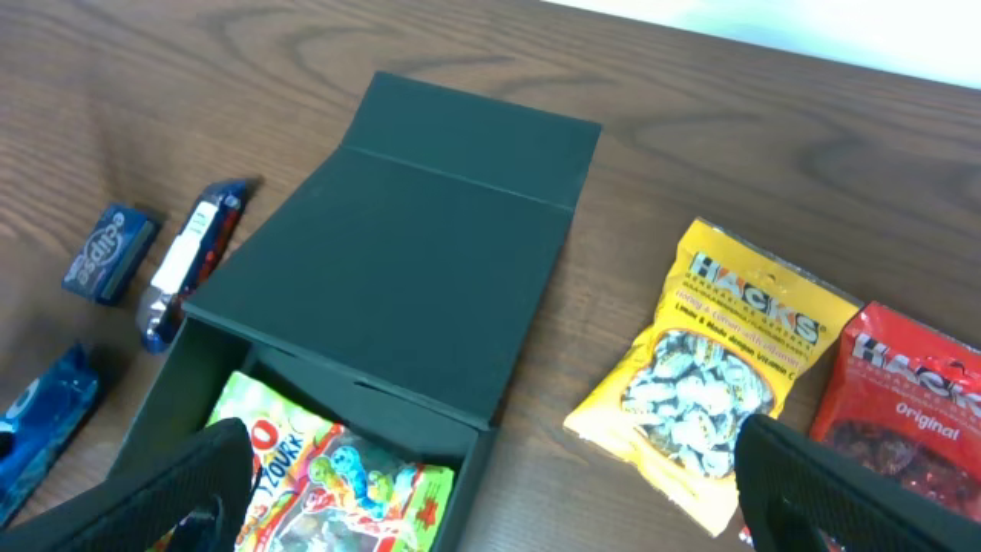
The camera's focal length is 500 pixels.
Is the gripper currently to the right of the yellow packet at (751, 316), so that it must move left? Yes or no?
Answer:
no
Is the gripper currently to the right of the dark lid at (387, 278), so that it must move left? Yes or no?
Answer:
yes
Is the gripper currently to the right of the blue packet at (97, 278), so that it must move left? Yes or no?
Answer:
yes
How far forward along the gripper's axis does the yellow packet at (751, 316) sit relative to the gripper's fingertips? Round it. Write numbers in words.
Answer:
eight inches
